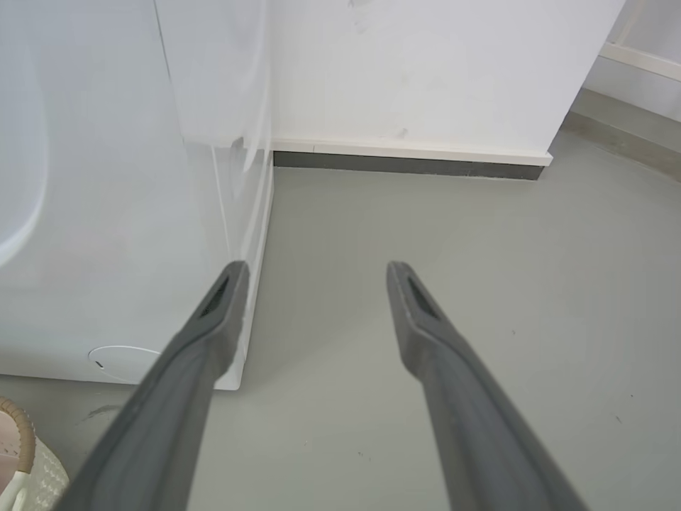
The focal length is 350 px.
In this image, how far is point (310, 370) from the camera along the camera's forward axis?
522mm

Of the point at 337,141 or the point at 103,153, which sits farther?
the point at 337,141

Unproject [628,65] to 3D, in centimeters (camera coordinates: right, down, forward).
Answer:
(96.4, -63.5, 118.9)

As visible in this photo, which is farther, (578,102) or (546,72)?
(578,102)

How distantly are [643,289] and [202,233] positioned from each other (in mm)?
839

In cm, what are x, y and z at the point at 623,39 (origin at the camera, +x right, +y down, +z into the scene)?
(91.2, -69.5, 113.7)

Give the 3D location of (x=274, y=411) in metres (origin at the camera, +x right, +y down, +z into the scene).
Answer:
(-0.091, 0.215, 0.473)

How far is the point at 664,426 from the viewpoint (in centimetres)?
52.0

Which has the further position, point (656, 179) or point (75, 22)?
point (656, 179)

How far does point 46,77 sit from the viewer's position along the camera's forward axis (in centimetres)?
16.1

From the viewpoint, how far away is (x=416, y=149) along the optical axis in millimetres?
850

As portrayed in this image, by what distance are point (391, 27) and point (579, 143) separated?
2.588 ft

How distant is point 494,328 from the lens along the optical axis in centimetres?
60.8

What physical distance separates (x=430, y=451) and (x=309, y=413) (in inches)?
6.51

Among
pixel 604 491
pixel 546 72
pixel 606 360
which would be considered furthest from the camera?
pixel 546 72

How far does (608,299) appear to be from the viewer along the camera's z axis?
68.5 cm

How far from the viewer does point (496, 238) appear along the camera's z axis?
76.9 cm

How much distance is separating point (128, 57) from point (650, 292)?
912mm

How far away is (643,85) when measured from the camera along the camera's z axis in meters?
1.202

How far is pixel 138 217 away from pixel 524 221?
812mm

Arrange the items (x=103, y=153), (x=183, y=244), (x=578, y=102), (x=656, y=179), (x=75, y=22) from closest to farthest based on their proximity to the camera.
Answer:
(x=75, y=22)
(x=103, y=153)
(x=183, y=244)
(x=656, y=179)
(x=578, y=102)

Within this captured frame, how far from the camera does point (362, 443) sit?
18.08 inches

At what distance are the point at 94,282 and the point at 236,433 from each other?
278 mm
